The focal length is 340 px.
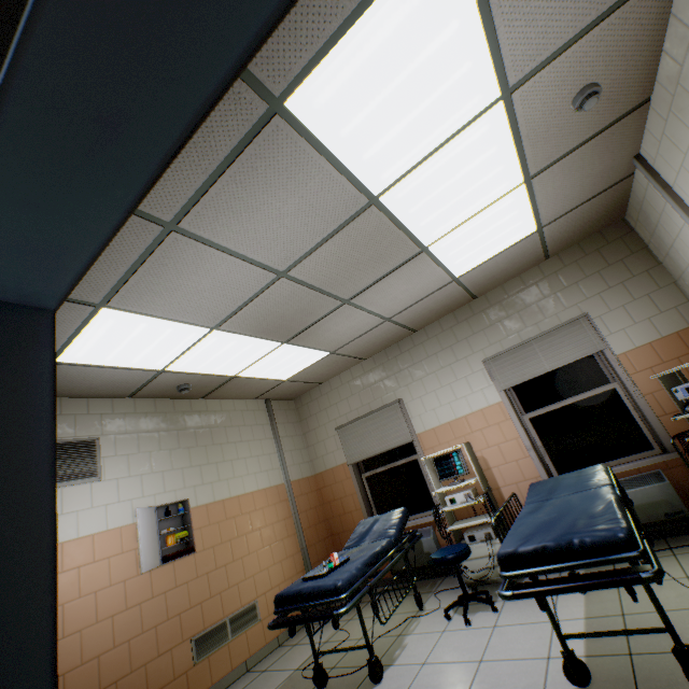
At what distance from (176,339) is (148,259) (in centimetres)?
120

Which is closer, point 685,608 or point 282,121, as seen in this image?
point 282,121

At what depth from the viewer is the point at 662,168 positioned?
287cm

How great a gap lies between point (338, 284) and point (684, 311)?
376 cm

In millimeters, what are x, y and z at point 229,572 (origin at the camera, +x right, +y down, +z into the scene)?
(-1418, 2817, 4262)

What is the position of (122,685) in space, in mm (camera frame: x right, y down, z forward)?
(-1985, 3043, 3076)

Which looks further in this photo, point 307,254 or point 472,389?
point 472,389

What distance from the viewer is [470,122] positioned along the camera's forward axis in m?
2.22

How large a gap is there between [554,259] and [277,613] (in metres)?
5.03

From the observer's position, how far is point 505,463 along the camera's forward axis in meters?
4.50

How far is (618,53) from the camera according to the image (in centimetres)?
210

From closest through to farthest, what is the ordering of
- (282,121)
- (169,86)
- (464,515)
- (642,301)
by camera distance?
(169,86) → (282,121) → (642,301) → (464,515)

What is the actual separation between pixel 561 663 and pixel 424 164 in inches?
138

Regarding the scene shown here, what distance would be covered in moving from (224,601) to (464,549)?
285 centimetres

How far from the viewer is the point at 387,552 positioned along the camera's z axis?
3639 mm

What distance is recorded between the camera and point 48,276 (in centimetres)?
72

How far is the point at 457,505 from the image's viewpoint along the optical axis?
413 centimetres

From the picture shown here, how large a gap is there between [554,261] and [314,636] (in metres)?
5.60

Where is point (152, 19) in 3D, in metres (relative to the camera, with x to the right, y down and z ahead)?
(-0.24, -0.40, 0.42)

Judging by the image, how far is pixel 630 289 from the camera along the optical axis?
13.2ft

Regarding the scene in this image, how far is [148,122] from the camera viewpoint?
522 mm

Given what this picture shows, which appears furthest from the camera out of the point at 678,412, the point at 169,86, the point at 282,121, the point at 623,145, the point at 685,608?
the point at 678,412

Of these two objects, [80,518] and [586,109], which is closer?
[586,109]
